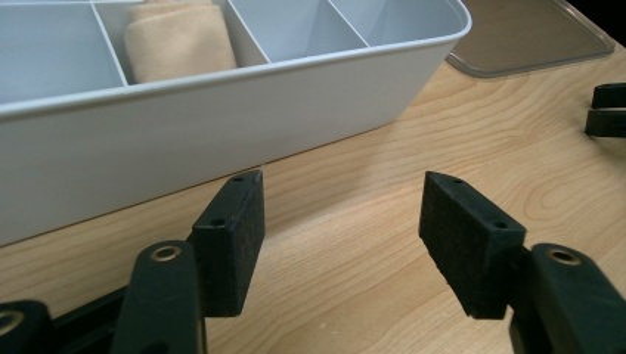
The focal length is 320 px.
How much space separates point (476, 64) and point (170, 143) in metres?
0.295

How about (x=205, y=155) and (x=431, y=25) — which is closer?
(x=205, y=155)

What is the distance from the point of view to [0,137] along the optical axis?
0.279 feet

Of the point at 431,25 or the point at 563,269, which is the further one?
the point at 431,25

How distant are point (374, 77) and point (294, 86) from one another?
1.87 inches

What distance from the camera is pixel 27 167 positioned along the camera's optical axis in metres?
0.098

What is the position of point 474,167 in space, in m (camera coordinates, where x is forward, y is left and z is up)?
(0.232, -0.117, 0.007)

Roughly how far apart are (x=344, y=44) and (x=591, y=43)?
16.65 inches

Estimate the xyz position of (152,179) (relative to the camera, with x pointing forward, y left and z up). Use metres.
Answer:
(0.139, 0.070, -0.001)

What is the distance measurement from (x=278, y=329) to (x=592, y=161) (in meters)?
0.302

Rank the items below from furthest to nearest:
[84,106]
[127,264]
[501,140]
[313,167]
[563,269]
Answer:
[501,140] > [313,167] > [127,264] > [84,106] > [563,269]

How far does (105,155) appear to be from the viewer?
11.1cm

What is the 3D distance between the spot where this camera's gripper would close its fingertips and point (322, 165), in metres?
0.085

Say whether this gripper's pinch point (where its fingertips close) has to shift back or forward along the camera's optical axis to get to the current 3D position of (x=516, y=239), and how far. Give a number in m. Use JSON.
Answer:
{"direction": "back", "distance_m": 0.046}

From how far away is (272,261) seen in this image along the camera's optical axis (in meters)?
0.157

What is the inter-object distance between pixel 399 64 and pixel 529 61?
0.275 meters

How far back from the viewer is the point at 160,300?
0.176ft

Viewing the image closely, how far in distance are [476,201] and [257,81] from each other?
82 millimetres

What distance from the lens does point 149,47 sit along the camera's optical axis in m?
0.139

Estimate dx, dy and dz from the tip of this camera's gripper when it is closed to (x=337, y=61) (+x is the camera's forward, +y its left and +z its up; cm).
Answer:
(1.6, 0.0, 5.5)

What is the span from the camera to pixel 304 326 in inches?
5.71

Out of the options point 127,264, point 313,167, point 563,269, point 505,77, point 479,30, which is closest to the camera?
point 563,269

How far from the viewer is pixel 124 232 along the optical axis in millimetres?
146

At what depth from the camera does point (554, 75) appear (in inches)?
13.54

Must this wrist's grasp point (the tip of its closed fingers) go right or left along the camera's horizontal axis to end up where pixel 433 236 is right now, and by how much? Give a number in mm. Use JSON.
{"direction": "right", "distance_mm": 25}

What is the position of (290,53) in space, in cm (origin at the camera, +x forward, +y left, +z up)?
(22.3, 1.6, 8.6)

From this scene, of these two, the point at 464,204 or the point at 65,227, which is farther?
the point at 65,227
